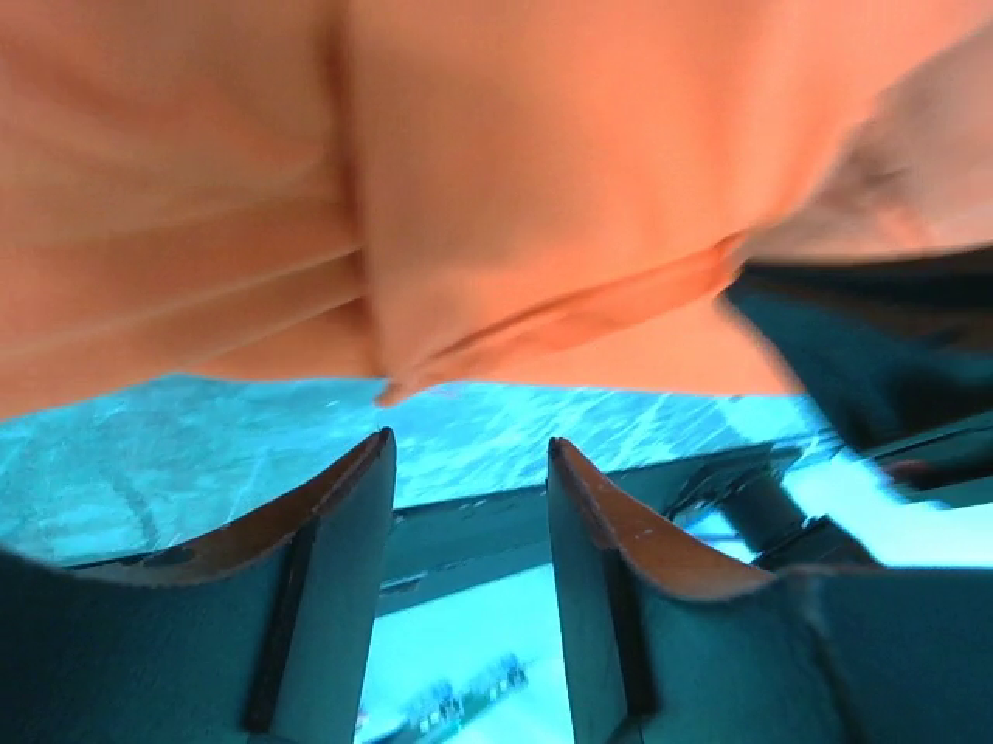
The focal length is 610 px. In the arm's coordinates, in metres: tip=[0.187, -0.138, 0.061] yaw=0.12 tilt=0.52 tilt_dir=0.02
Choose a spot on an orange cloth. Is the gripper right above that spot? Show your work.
Orange cloth: at (415, 194)
Going straight down, the gripper lands at: (397, 329)
Gap right in the picture ~ 0.011 m
Gap up in the picture ~ 0.041 m
Picture right, in the arm's axes = (cos(yaw), sin(yaw)) = (cos(0.12), sin(0.12)) = (0.993, 0.120)
Picture up, in the arm's axes = (-sin(yaw), cos(yaw)) = (-0.120, 0.993)
Move = gap right * picture right + gap up * picture up = 0.011 * (0.993, 0.120) + 0.041 * (-0.120, 0.993) = (0.006, 0.042) m
Goal = tip + move = (0.187, -0.138) + (0.006, 0.042) = (0.193, -0.096) m
Distance to move = sqrt(0.006**2 + 0.042**2) = 0.042 m
Lined up (within 0.02 m)? 0.042 >= 0.02, so no
